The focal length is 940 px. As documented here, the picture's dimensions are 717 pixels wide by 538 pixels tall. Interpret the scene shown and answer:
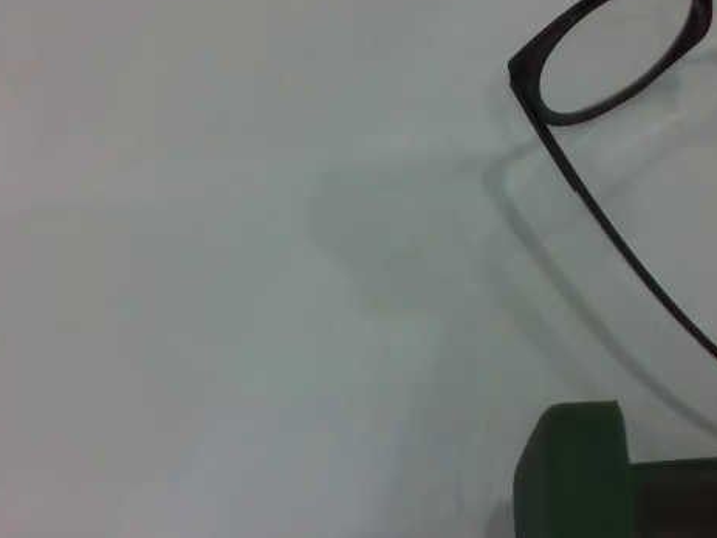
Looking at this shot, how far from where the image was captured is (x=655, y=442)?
0.869ft

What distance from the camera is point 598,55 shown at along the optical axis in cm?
32.7

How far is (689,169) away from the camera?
0.977ft

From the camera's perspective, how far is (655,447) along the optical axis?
0.264 metres

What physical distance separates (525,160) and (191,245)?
12.3cm

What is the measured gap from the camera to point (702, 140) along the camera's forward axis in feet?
0.987

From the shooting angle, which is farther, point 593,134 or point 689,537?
point 593,134

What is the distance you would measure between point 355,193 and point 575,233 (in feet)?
0.259

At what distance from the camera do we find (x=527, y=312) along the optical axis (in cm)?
29.4

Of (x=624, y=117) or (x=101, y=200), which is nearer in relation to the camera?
(x=624, y=117)

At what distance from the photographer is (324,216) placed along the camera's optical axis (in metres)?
0.333

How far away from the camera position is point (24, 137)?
0.391 m

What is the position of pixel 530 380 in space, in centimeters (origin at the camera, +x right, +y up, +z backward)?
(5.2, -3.4, -28.4)

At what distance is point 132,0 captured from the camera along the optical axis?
40.7 cm

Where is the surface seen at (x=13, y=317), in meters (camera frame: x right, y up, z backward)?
(-0.127, -0.018, -0.354)

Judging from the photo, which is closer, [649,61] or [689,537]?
[689,537]

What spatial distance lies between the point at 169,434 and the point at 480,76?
0.164 meters

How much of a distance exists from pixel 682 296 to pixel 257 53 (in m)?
0.189

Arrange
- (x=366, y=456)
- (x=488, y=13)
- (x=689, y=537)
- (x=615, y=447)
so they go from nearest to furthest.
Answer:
1. (x=615, y=447)
2. (x=689, y=537)
3. (x=366, y=456)
4. (x=488, y=13)

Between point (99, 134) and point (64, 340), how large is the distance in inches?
3.42

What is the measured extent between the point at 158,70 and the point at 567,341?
202 millimetres

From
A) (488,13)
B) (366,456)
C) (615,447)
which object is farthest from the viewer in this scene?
(488,13)

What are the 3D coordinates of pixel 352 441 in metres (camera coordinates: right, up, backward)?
(-0.002, -0.054, -0.293)
